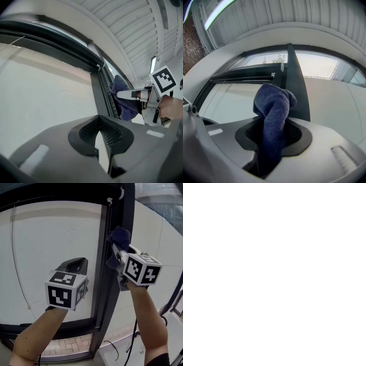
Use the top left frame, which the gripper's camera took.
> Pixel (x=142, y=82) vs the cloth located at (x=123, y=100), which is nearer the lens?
the cloth located at (x=123, y=100)
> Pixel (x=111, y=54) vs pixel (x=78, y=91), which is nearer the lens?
pixel (x=78, y=91)
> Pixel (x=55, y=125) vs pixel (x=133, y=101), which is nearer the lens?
pixel (x=55, y=125)
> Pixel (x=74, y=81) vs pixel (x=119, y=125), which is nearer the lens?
pixel (x=119, y=125)
